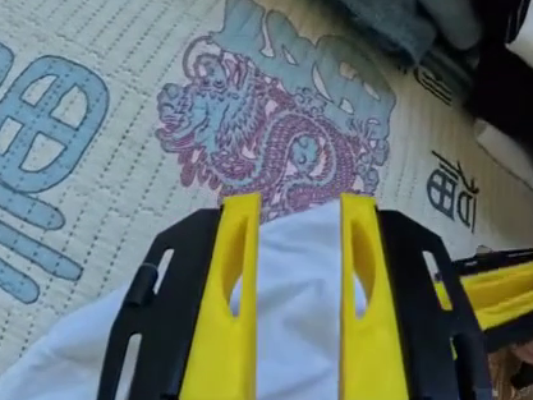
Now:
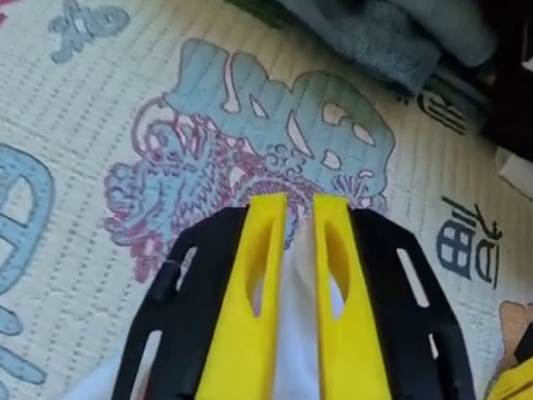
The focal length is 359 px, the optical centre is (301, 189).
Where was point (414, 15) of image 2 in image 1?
[420, 0]
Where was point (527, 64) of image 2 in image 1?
[508, 45]
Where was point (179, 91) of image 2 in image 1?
[224, 33]
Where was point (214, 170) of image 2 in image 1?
[253, 100]
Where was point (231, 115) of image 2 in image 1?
[268, 59]
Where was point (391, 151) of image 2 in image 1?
[393, 107]
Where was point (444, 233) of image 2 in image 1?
[433, 179]
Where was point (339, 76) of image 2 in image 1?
[352, 42]
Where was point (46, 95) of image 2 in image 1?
[103, 19]
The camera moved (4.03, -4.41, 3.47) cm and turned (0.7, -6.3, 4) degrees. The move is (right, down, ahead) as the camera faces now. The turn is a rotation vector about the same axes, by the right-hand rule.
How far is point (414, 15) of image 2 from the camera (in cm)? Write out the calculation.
Match in image 1: (420, 0)
Lens distortion: too large to triangulate
Estimated depth: about 23.0 cm
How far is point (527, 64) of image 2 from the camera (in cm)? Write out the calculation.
Match in image 1: (508, 45)
Lens distortion: too large to triangulate
Estimated depth: about 18.7 cm
